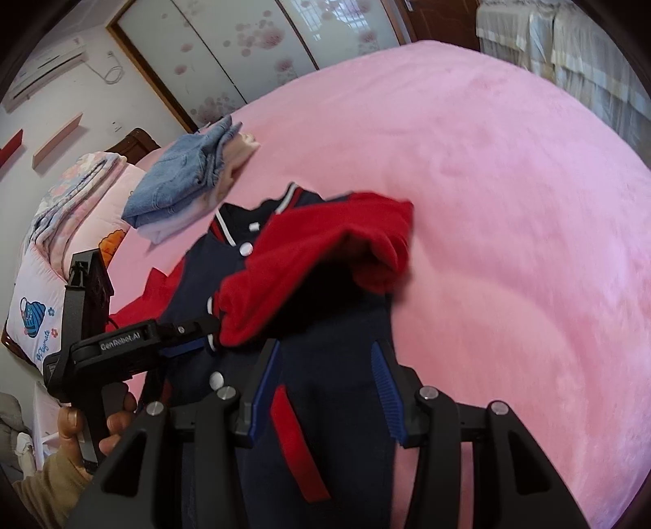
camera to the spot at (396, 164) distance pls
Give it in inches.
Approximately 10.6 in.
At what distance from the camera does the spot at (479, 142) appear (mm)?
About 228 mm.
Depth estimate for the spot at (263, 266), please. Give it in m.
Estimated at 0.185 m.
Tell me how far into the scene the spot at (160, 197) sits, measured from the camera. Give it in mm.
The camera is 399 mm from the spot at (160, 197).
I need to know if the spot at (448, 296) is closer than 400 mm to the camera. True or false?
true
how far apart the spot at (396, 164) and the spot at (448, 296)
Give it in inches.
Roughly 7.2 in in a straight line.
